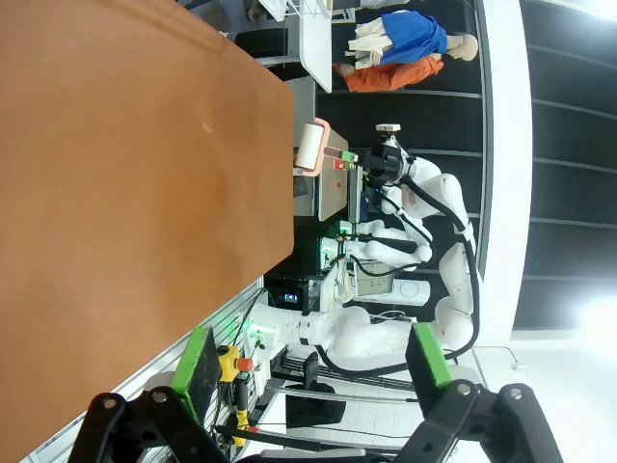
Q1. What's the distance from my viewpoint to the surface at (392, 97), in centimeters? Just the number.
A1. 307

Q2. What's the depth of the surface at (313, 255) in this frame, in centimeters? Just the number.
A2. 224

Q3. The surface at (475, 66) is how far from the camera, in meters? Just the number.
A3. 2.81

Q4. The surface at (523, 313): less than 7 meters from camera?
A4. yes

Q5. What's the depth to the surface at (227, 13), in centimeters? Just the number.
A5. 191

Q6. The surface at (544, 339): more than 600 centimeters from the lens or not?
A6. no

